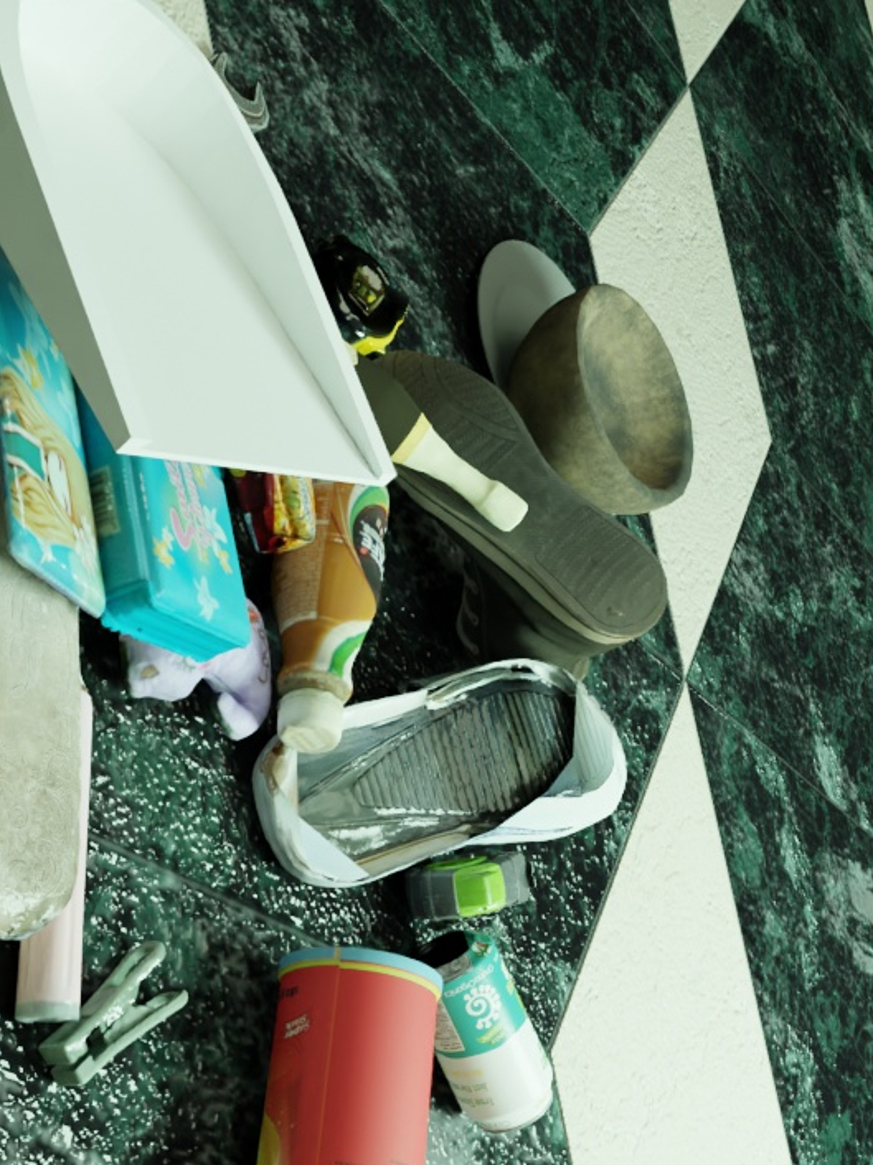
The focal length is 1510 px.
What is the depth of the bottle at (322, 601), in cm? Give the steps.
Opposite edges: (336, 483), (310, 755)
True size parallel to the image plane ≈ 14.4 cm
Size in the image = √((336 − 310)² + (755 − 483)²) = 273 px
Distance from the camera = focal length × true size ÷ size in the image = 1510 × 14.4 ÷ 273 = 79.6 cm
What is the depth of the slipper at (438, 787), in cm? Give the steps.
Opposite edges: (259, 816), (615, 729)
True size parallel to the image plane ≈ 20.6 cm
Size in the image = √((615 − 259)² + (816 − 729)²) = 366 px
Distance from the camera = focal length × true size ÷ size in the image = 1510 × 20.6 ÷ 366 = 85.0 cm
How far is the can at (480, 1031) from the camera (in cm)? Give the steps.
Opposite edges: (437, 937), (523, 1126)
True size parallel to the image plane ≈ 11.3 cm
Size in the image = √((523 − 437)² + (1126 − 937)²) = 208 px
Distance from the camera = focal length × true size ÷ size in the image = 1510 × 11.3 ÷ 208 = 82.0 cm
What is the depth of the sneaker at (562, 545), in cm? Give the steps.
Opposite edges: (358, 364), (623, 643)
True size parallel to the image plane ≈ 23.6 cm
Size in the image = √((623 − 358)² + (643 − 364)²) = 385 px
Distance from the camera = focal length × true size ÷ size in the image = 1510 × 23.6 ÷ 385 = 92.6 cm
